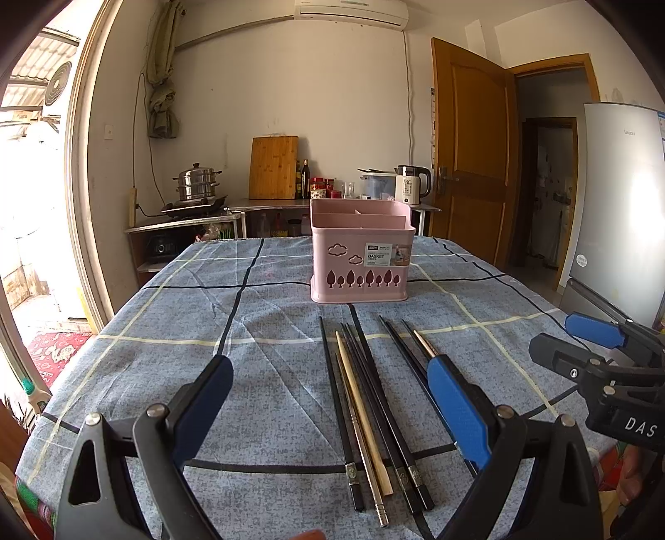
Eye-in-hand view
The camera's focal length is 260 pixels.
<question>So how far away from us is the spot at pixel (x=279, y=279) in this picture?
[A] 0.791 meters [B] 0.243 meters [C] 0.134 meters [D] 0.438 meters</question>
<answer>[D]</answer>
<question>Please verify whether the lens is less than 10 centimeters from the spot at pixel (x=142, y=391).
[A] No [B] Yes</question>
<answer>[A]</answer>
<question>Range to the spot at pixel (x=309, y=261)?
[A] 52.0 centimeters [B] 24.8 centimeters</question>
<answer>[A]</answer>
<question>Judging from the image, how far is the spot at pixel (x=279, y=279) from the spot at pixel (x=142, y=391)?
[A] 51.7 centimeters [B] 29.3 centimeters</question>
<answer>[B]</answer>
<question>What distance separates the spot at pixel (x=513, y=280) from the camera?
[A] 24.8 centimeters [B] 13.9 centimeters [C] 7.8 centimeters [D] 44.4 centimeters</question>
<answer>[D]</answer>
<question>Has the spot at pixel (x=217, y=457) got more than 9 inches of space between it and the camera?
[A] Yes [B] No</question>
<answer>[B]</answer>
